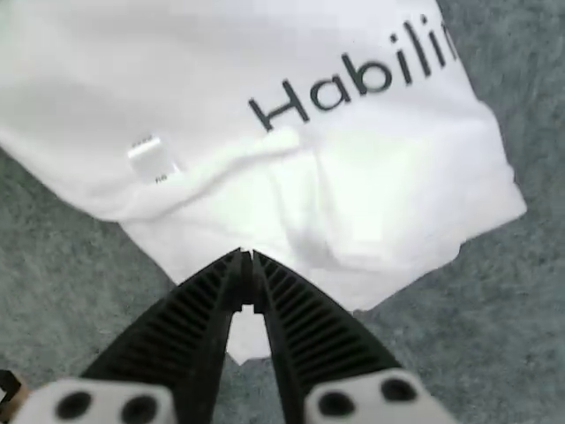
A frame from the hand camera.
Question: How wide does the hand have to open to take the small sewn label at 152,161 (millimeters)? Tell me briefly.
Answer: The real width of the small sewn label at 152,161 is roughly 17mm.

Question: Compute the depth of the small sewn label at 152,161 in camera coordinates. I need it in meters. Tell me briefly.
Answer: The small sewn label at 152,161 appears at a camera distance of 0.177m.

